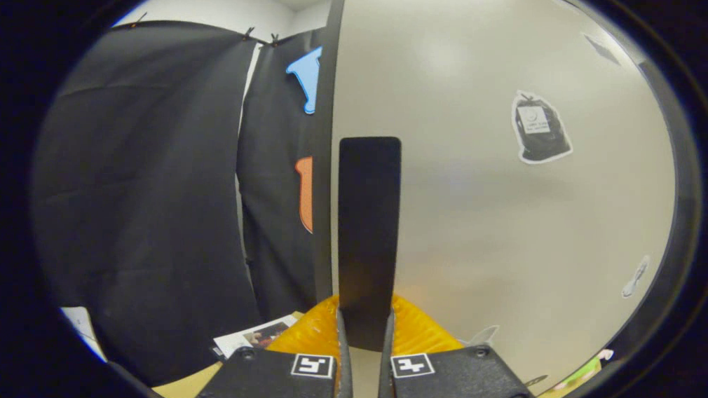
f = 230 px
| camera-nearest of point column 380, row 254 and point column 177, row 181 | point column 380, row 254 |
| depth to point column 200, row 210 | 620 mm |
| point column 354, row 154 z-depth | 104 mm |
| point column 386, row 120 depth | 150 mm |
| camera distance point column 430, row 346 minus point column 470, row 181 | -64 mm |
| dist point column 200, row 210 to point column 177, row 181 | 140 mm |
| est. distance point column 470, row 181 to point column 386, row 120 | 76 mm |
